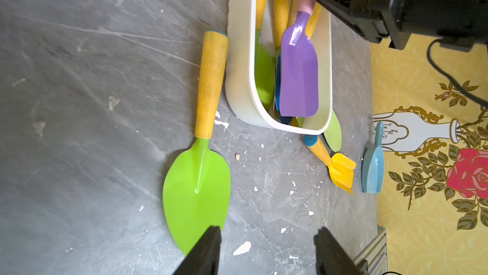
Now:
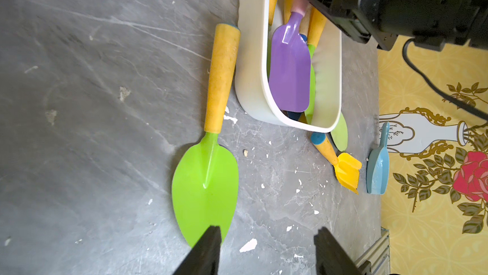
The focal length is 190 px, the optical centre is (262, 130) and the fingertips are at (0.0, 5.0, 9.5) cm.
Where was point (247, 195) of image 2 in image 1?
[240, 199]
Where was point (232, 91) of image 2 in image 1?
[222, 96]
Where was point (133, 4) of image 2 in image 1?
[121, 15]
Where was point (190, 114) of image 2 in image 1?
[180, 120]
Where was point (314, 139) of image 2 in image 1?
[307, 141]
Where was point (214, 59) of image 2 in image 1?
[203, 66]
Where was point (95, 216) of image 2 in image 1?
[85, 224]
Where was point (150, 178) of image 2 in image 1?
[141, 185]
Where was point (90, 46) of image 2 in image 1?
[78, 57]
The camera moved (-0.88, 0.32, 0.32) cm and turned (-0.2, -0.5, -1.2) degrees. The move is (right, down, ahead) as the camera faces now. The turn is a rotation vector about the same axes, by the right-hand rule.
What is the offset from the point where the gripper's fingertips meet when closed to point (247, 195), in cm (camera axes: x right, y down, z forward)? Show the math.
Same point in image 1: (240, 199)
Lens distortion: small
Without the rotation = (240, 199) rotated by (0.2, 0.5, 1.2) degrees = (240, 198)
Parallax in x = 240 − 247 = -7 px, too small to triangulate
Depth by eye ≈ 23.6 cm
Right of the camera ≈ -1.9 cm
Down from the camera ≈ 7.6 cm
Offset = (right, down, depth) − fingertips = (-1.9, 7.6, 23.6) − (0.0, 5.0, 9.5) = (-1.9, 2.6, 14.1) cm
Would the fingertips close on that exact spot? no
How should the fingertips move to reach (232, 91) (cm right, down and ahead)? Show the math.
Same point in image 1: (222, 96)
Lens distortion: small
Without the rotation = (222, 96) rotated by (0.2, 0.5, 1.2) degrees = (224, 95)
Parallax in x = 224 − 232 = -8 px, too small to triangulate
Depth by eye ≈ 22.7 cm
Right of the camera ≈ -3.7 cm
Down from the camera ≈ -4.3 cm
Offset = (right, down, depth) − fingertips = (-3.7, -4.3, 22.7) − (0.0, 5.0, 9.5) = (-3.7, -9.3, 13.2) cm
Would the fingertips close on that exact spot? no
